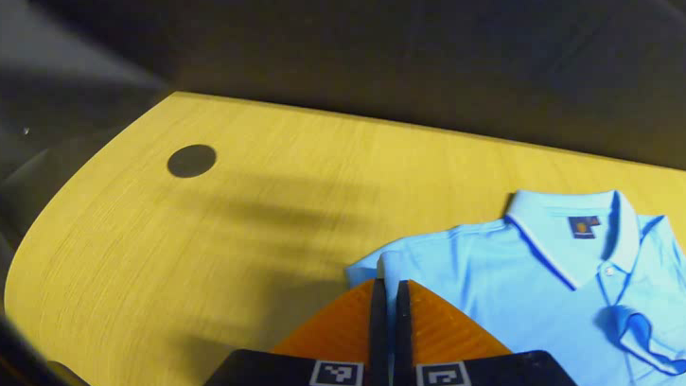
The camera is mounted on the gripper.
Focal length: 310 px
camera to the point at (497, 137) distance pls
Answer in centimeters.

About 30.9 centimeters from the camera.

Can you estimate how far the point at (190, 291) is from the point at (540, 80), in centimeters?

Estimated: 35.0 centimeters.

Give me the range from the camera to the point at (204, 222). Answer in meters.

Somewhere near 0.219 meters.

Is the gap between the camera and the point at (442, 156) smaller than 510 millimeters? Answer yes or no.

Yes.

